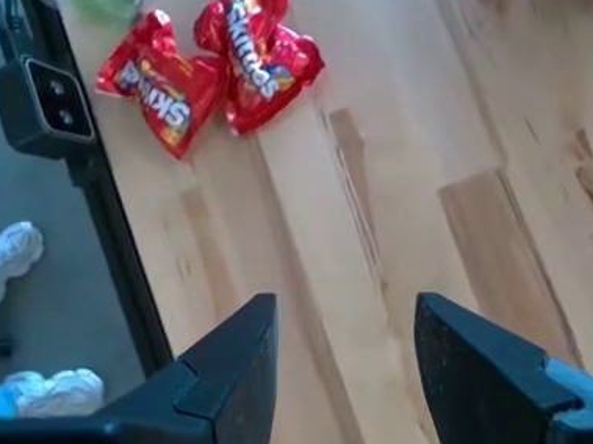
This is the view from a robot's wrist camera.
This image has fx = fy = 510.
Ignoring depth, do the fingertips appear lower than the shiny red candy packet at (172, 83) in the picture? Yes.
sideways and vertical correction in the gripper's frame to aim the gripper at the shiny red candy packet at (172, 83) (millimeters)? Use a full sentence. To line the gripper up with the shiny red candy packet at (172, 83) in its own frame, it should move 88 millimetres to the left and 31 millimetres up.
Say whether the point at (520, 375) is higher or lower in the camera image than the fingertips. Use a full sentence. The point at (520, 375) is lower in the camera image.
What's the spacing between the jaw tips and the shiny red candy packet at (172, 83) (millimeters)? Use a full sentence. From the fingertips, the distance to the shiny red candy packet at (172, 83) comes to 224 millimetres.
